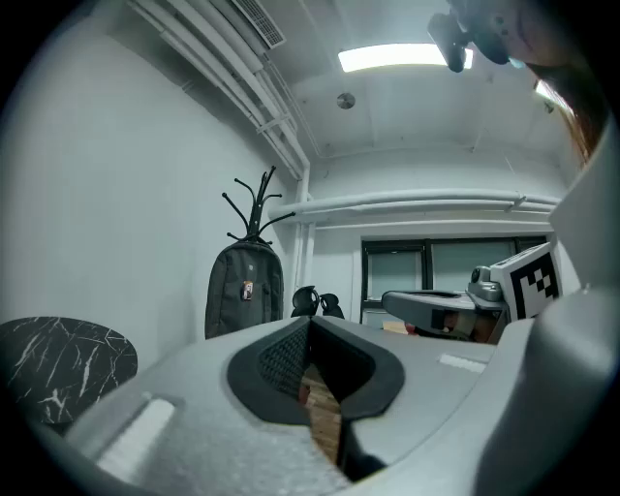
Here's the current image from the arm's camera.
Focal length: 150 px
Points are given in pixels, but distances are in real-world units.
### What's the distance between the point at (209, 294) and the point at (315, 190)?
2.01 metres.

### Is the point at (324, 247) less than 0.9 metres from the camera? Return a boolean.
False

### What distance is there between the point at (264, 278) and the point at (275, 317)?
0.17 metres.

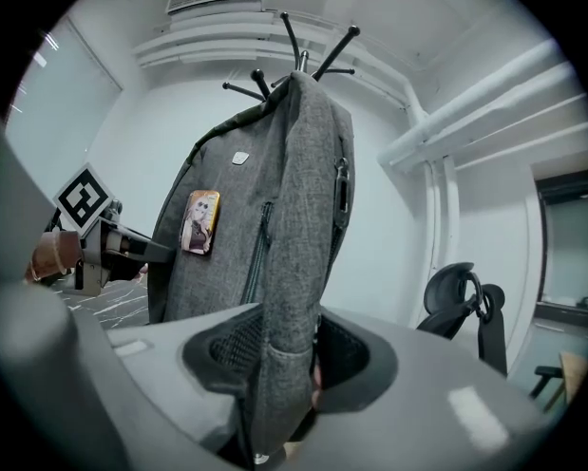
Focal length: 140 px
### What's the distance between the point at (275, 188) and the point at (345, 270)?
1.05 metres.

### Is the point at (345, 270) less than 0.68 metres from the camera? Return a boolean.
False

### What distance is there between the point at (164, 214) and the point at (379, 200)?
1.40 metres.

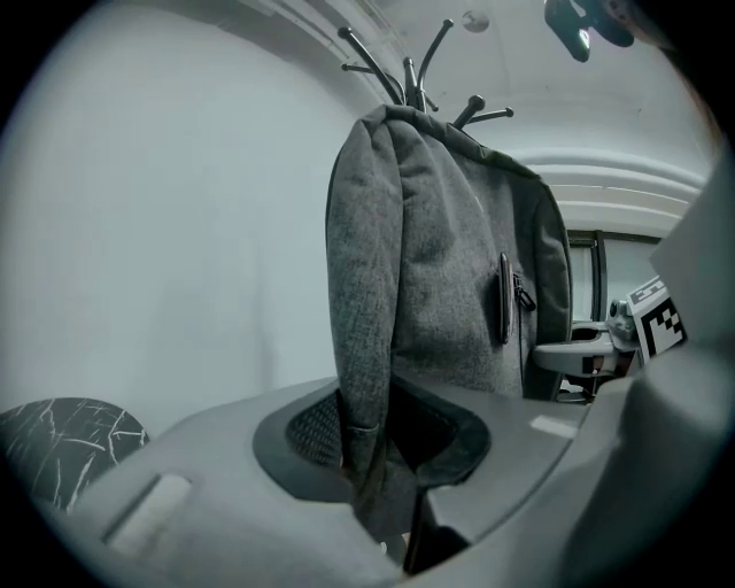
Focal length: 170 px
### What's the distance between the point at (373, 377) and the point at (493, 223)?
0.20 metres.

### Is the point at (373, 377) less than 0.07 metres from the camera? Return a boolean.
False

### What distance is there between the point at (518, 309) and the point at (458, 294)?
0.11 metres.

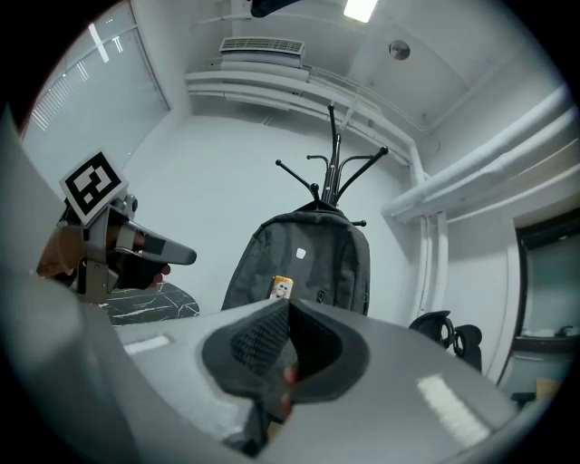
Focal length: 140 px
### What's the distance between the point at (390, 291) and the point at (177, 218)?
2.16 metres.

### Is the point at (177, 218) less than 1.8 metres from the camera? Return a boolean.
True

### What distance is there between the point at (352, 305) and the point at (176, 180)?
1.63 metres.

